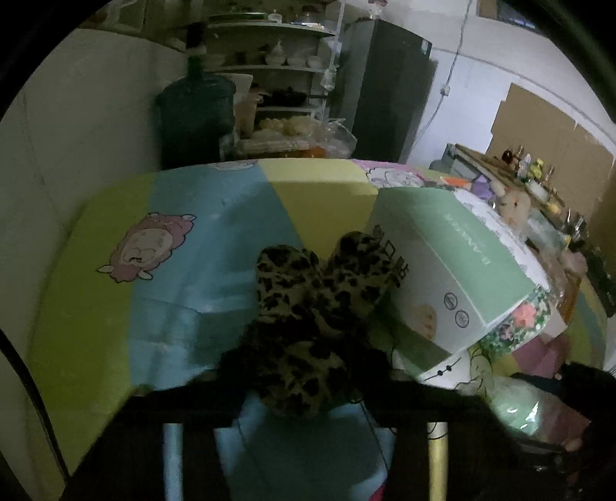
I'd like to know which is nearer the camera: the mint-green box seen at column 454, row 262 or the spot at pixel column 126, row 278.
mint-green box seen at column 454, row 262
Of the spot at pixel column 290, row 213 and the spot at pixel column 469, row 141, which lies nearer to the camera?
spot at pixel column 290, row 213
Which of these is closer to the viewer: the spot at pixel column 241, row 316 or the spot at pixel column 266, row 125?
spot at pixel column 241, row 316
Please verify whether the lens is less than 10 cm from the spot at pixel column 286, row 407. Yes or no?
yes
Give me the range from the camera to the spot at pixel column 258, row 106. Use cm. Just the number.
141.0
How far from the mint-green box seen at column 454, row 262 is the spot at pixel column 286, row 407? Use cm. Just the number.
9.0
